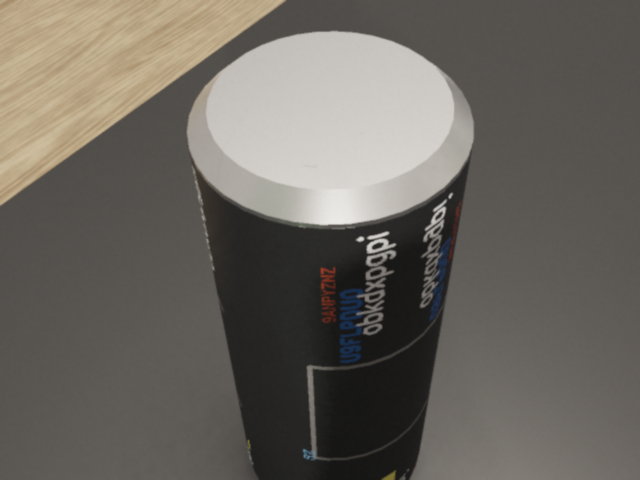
1. Tell me which of the can seen at column 331, row 245 and point column 5, row 199 is more distant from the lens.
Point column 5, row 199
2. Based on this photo, what's the distance between point column 494, row 212 and point column 5, row 199? A rough figure will do. Say it as you would aloud.
Forty-seven inches
3. is point column 500, row 339 behind point column 380, row 229 depth-wise
Yes
4. I'd like to know which is nearer the camera: point column 243, row 341 or point column 494, row 212.
Point column 243, row 341
5. How far would I have to move to get from point column 500, row 339 to the can seen at column 331, row 245 in a straight line? A rough figure will do. Say it as you would aloud.
Six inches
6. what is distance of point column 51, row 20 to the camera
A rough figure will do. Say it as you would aloud.
Sixty-seven inches
